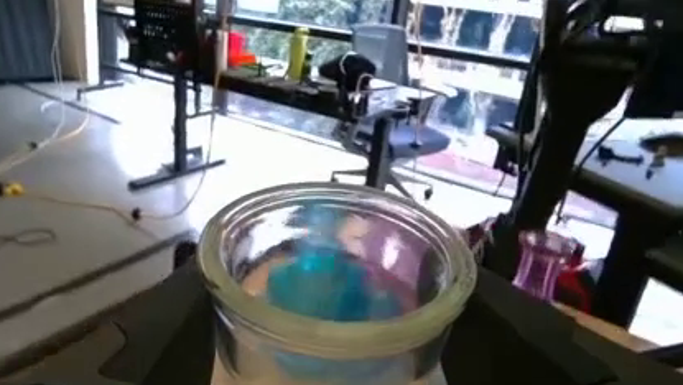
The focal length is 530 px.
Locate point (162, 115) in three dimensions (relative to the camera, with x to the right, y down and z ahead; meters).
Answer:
(-1.432, -0.611, 4.095)

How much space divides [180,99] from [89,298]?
4.378 feet

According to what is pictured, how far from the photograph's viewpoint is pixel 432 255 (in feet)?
0.347

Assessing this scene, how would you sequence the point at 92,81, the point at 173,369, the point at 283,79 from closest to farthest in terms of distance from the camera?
the point at 173,369
the point at 283,79
the point at 92,81

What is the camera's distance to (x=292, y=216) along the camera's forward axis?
0.371 ft

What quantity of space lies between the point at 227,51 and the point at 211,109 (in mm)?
1466

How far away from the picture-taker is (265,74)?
250.4 cm

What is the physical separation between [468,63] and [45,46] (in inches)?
143.52

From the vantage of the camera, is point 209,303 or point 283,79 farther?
point 283,79

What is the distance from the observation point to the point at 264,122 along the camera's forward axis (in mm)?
4095

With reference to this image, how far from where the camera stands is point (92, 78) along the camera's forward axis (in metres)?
4.489

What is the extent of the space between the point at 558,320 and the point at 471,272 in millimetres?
19

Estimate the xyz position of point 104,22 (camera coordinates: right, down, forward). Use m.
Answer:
(-2.055, -1.481, 4.366)

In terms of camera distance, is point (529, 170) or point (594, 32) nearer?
point (594, 32)

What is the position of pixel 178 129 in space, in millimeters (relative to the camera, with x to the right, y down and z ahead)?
(-988, -383, 3122)

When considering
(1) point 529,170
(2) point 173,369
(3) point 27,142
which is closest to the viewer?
(2) point 173,369

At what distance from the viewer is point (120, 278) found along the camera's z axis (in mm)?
2217

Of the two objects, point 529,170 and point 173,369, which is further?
point 529,170

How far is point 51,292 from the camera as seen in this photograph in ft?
6.772

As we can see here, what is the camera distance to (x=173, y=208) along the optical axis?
289.5 cm

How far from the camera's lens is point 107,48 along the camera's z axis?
4449 millimetres

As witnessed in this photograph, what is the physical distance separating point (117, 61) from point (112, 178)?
1.811m

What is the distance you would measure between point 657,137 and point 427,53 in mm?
2333
